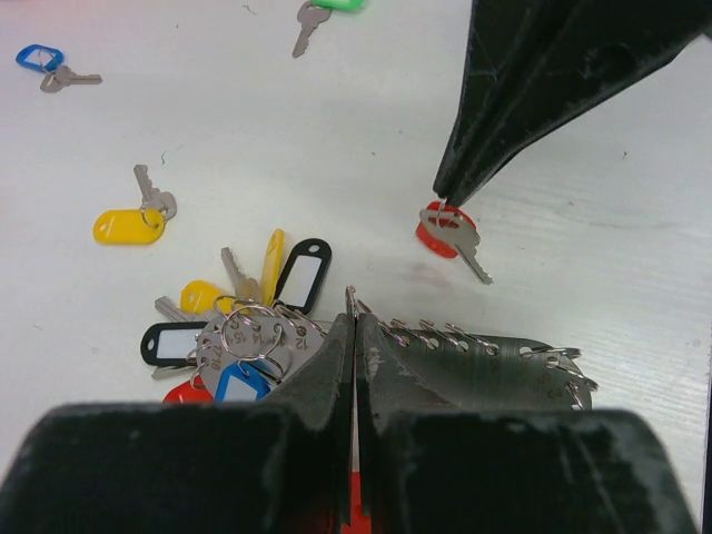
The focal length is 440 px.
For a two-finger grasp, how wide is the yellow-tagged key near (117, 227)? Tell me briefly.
2.1 cm or so.
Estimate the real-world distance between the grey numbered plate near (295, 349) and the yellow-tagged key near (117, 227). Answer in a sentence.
That's roughly 15.8 cm.
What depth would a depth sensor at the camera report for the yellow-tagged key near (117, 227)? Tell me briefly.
Maybe 25.4 cm.
